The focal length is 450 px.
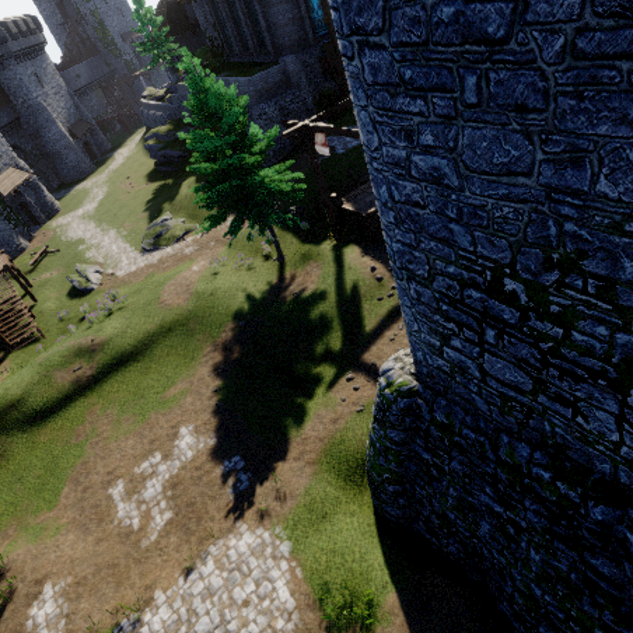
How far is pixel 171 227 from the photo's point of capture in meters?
34.2

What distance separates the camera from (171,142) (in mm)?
46180

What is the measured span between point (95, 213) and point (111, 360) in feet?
86.3

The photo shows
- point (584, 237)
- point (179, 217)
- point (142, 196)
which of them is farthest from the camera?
point (142, 196)

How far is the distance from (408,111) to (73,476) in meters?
19.4

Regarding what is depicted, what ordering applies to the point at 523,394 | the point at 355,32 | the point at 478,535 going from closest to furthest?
the point at 355,32 → the point at 523,394 → the point at 478,535

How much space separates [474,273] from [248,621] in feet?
36.2

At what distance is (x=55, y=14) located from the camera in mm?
68363

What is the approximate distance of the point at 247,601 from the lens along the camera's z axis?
1251 cm

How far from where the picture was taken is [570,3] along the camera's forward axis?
328 cm

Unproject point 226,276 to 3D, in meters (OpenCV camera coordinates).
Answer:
(-5.14, -2.38, 25.75)

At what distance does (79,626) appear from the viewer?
13426mm

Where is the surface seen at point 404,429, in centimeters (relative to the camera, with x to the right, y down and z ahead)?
(198, 249, 1021)

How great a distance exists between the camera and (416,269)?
7.19m

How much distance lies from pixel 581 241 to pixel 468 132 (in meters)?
1.66

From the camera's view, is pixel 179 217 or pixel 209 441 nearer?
pixel 209 441

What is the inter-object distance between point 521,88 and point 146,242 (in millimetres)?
33205

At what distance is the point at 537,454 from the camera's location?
24.2 feet

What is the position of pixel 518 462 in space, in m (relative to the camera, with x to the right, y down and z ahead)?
(3.40, 2.42, 7.60)

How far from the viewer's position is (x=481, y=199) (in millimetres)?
5207

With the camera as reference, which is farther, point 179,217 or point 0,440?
point 179,217

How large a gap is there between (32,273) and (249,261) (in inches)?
853

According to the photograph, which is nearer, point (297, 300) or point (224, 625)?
point (224, 625)
